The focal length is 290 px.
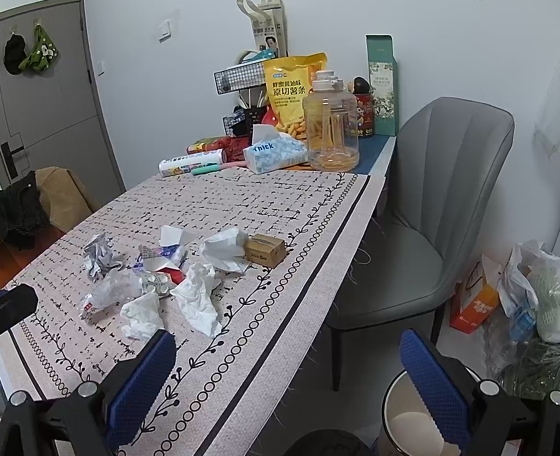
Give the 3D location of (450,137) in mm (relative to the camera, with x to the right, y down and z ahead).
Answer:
(502, -279, 708)

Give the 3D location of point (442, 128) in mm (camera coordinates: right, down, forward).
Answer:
(495, -315, 735)

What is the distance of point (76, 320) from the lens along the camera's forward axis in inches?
12.40

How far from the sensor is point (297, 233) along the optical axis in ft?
1.40

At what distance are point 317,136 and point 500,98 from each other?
27.31 inches

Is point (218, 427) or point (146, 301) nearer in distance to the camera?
point (218, 427)

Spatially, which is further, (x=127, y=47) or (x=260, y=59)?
(x=127, y=47)

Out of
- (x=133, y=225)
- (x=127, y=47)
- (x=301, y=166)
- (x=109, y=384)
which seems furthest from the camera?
(x=127, y=47)

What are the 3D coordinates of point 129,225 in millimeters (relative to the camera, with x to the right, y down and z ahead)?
(-318, -10, 545)

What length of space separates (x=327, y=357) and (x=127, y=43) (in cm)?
195.3

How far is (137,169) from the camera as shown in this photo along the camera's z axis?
69.53 inches

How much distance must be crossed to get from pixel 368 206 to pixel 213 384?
37.1 centimetres

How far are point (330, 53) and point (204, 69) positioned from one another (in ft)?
1.99

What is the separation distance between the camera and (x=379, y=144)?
0.80 metres

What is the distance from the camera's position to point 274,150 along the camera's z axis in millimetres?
663

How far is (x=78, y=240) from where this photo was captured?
542 millimetres

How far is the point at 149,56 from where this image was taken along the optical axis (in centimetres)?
123.9

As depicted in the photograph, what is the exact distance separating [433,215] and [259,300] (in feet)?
2.37

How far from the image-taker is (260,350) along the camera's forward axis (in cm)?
25.6

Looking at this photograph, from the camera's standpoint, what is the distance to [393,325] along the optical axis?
42.27 inches

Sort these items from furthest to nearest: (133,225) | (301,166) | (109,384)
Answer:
1. (301,166)
2. (133,225)
3. (109,384)

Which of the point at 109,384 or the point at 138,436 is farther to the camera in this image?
the point at 138,436

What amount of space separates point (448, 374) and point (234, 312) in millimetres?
261
